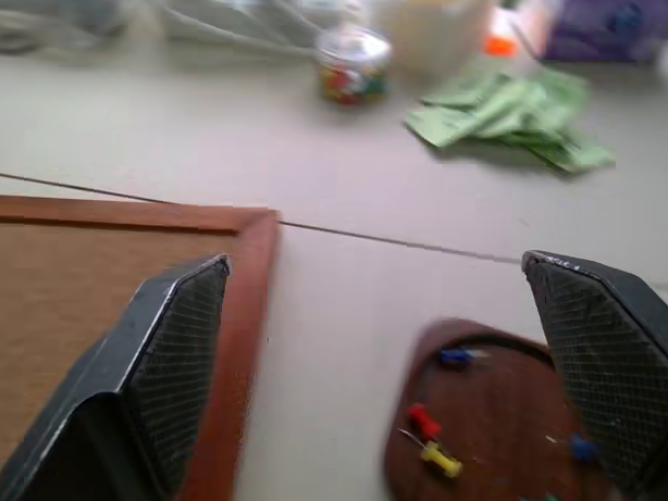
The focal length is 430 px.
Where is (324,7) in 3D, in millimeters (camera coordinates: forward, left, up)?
(338, 7, 194)

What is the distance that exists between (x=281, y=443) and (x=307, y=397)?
0.021 metres

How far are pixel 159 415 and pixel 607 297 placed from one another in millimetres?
74

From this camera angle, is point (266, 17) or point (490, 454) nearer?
point (490, 454)

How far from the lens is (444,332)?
19.9 centimetres

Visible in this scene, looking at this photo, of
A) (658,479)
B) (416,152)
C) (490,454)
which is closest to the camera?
(658,479)

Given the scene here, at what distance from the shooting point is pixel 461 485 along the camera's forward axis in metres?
0.156

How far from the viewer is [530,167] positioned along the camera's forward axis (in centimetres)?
29.4

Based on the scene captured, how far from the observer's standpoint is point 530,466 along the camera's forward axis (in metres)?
0.161

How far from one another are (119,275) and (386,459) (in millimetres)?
153

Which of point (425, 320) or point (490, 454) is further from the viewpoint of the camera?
point (425, 320)

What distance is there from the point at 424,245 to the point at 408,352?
68mm

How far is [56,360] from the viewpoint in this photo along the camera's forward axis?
7.09 inches

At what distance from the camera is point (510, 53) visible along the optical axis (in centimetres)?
40.0

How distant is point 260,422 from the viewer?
0.172 metres

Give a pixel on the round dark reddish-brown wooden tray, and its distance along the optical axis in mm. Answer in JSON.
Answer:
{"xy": [484, 426], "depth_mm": 171}

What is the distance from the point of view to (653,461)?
6.3 centimetres

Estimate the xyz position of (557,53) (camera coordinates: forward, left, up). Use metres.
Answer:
(0.392, -0.208, 0.183)
